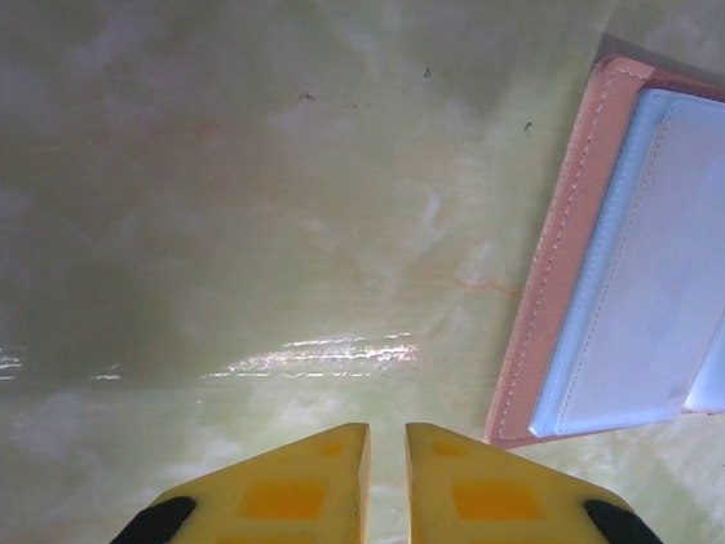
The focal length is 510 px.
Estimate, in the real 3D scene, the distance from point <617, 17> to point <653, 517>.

It comes to 8.0 in.

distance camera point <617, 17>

It's 4.3 in away.

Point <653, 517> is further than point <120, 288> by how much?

Something like 4.7 in.

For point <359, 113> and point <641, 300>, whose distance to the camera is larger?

It's point <641, 300>.

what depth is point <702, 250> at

Looks like 5.2 in.

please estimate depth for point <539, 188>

Point <539, 188> sits about 4.7 in away.

